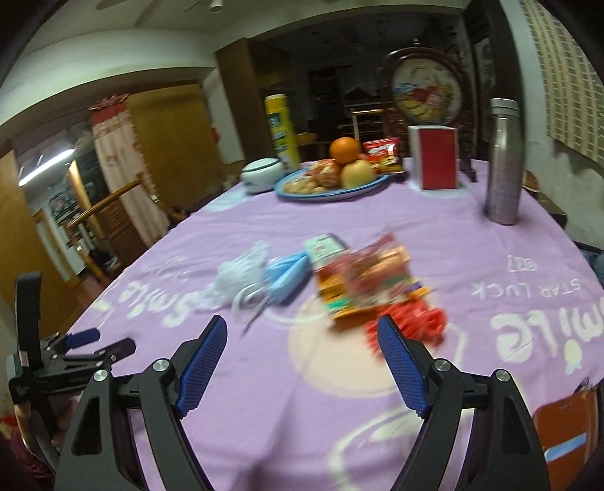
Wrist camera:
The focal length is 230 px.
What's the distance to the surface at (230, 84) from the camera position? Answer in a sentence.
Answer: The surface at (230, 84) sits 191.4 cm from the camera.
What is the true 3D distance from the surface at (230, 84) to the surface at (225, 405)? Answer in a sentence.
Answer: The distance separating the surface at (230, 84) and the surface at (225, 405) is roughly 275.4 cm.
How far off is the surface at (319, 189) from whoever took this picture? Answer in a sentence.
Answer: The surface at (319, 189) appears at a camera distance of 50.8 cm.
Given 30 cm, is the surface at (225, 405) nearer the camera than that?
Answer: yes
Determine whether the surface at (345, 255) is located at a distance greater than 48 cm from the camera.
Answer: no
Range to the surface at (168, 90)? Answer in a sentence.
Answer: Seen from the camera, the surface at (168, 90) lies at a depth of 158.9 cm.
